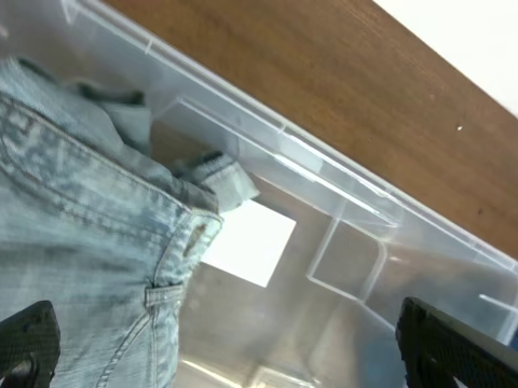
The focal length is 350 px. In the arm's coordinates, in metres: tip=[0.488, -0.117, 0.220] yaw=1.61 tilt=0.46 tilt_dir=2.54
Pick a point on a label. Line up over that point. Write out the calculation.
Label: at (246, 243)
Spot straight below the gripper: (156, 210)
Error right in the picture ≈ 0.085 m
Error up in the picture ≈ -0.033 m
Picture right, in the arm's axes = (cos(yaw), sin(yaw)) = (cos(1.61), sin(1.61)) = (-0.039, 0.999)
Picture up, in the arm's axes = (-sin(yaw), cos(yaw)) = (-0.999, -0.039)
Move = error right × picture right + error up × picture up = 0.085 × (-0.039, 0.999) + (-0.033) × (-0.999, -0.039) = (0.030, 0.086) m
Goal = tip + move = (0.488, -0.117) + (0.030, 0.086) = (0.518, -0.031) m
Length of the move = √(0.030² + 0.086²) = 0.091 m
Already lined up (within 0.02 m)? 0.091 ≥ 0.02, so no
